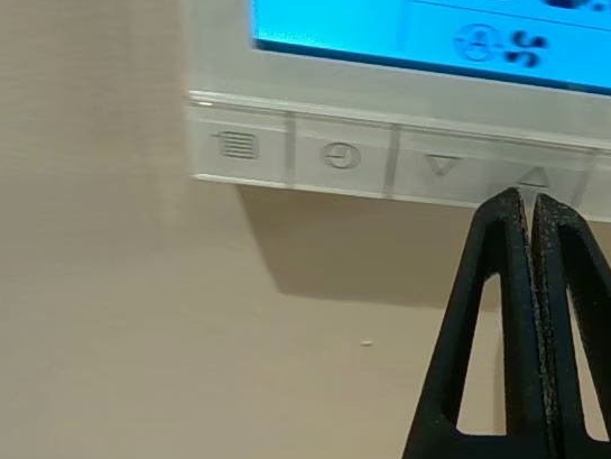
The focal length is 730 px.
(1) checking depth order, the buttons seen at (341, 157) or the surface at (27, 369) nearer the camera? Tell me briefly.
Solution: The buttons seen at (341, 157).
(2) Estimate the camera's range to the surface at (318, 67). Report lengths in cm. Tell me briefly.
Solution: Roughly 10.8 centimeters from the viewpoint.
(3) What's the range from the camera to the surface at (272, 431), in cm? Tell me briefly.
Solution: Close to 20.4 centimeters.
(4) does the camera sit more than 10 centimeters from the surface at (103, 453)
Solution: Yes.
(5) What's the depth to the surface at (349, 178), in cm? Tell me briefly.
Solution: Around 12.0 centimeters.
